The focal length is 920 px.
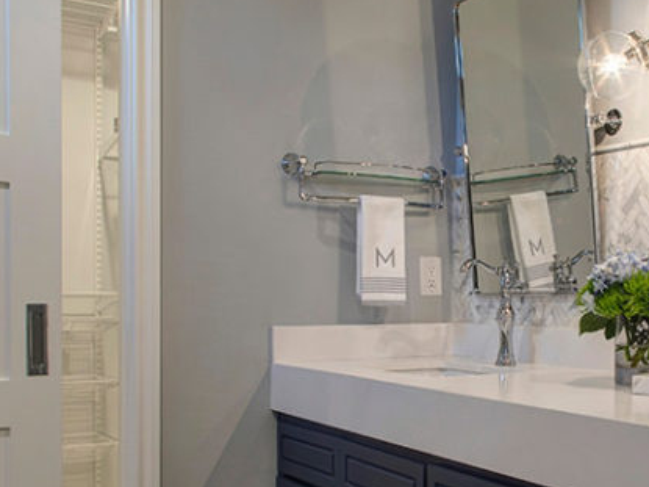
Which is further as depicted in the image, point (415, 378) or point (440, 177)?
point (440, 177)

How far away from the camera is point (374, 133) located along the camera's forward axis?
2.82 meters

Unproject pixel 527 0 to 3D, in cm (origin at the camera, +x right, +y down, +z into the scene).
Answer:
(56, -66, 254)

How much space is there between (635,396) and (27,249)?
1545mm

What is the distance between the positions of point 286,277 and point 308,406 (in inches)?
17.1

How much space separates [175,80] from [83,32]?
2212 mm

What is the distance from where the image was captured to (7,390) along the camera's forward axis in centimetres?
243

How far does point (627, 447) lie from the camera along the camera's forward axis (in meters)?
1.28

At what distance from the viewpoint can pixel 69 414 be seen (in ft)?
14.6

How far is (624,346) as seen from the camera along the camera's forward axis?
1.88 meters

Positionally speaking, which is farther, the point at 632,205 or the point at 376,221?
the point at 376,221

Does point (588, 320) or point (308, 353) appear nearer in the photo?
point (588, 320)

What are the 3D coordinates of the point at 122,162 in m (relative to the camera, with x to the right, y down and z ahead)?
(-0.50, -0.20, 2.56)

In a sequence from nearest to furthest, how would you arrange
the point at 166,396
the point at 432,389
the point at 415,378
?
the point at 432,389 < the point at 415,378 < the point at 166,396

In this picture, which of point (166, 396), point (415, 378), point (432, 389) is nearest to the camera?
point (432, 389)

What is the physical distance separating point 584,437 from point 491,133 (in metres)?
1.44

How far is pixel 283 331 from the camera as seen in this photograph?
2.65 metres

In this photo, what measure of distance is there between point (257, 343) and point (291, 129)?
2.00 feet

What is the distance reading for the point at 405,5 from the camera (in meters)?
2.90

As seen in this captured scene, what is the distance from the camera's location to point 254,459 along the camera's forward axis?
8.56ft

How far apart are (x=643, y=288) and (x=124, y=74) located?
1467mm

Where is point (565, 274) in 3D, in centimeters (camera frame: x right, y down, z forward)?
(63, 8, 236)

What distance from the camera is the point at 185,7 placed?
2612 mm
